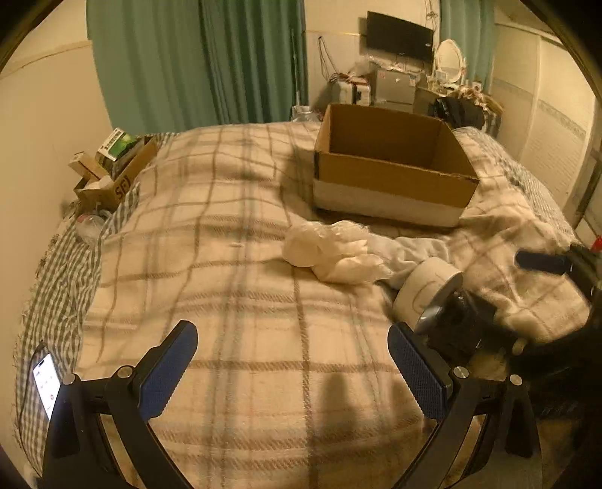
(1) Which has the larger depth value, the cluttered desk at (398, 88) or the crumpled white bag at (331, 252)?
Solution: The cluttered desk
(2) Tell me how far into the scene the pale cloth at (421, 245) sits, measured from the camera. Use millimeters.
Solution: Around 219mm
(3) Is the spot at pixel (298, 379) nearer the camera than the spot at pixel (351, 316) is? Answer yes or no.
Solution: Yes
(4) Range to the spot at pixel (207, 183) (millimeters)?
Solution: Around 281mm
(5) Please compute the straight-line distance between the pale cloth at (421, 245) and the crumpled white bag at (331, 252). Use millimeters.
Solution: Around 113mm
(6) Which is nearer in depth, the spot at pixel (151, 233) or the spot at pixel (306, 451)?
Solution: The spot at pixel (306, 451)
